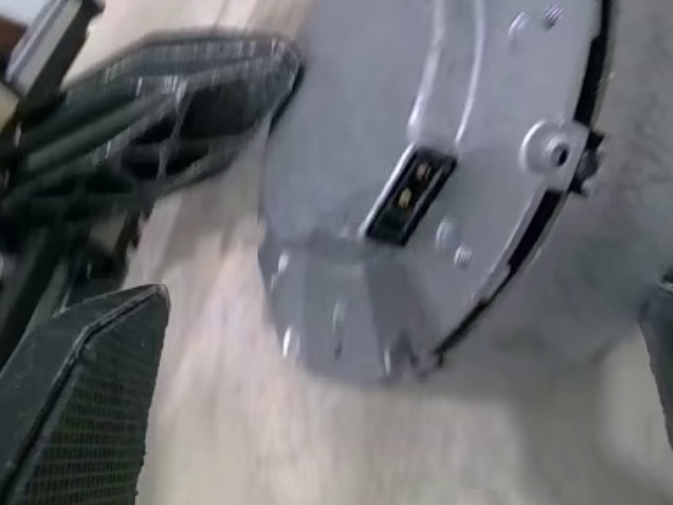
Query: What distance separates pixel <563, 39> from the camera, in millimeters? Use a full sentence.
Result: Looking through the camera, pixel <563, 39> is about 89 mm away.
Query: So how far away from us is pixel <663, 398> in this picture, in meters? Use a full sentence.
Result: From the viewpoint of this photo, pixel <663, 398> is 0.090 m away.
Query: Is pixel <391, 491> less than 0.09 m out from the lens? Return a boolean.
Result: false
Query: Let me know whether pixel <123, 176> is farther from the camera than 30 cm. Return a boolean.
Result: false
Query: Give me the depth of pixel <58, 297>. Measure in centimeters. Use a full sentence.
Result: The camera is separated from pixel <58, 297> by 17.1 cm.
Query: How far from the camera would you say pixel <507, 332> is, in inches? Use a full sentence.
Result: In this image, the depth of pixel <507, 332> is roughly 3.8 in.
